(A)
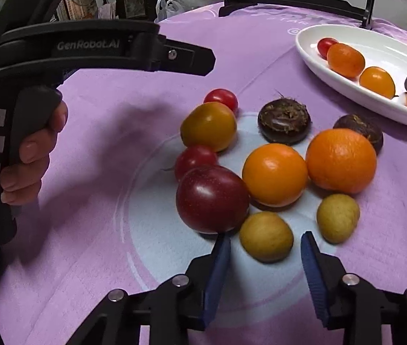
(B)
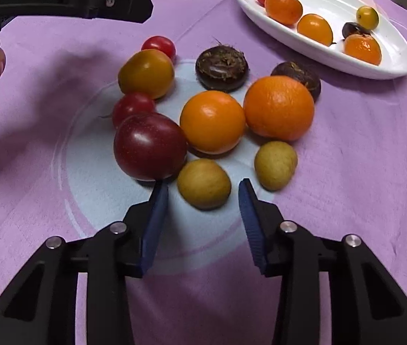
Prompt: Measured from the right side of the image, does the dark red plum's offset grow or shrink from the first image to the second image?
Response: grow

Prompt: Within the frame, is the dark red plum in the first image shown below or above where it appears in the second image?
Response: below

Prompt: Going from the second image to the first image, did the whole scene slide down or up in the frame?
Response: down

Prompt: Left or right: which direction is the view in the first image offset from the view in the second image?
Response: left

